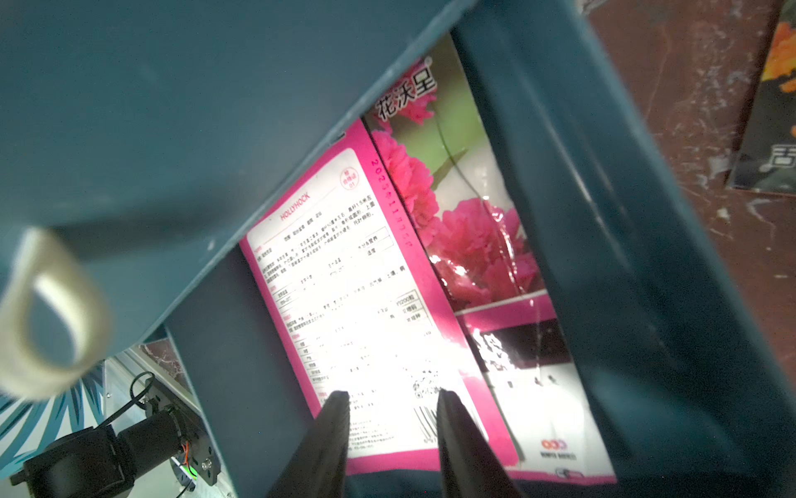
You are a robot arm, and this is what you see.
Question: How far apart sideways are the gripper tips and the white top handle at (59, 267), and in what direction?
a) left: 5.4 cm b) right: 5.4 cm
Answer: a

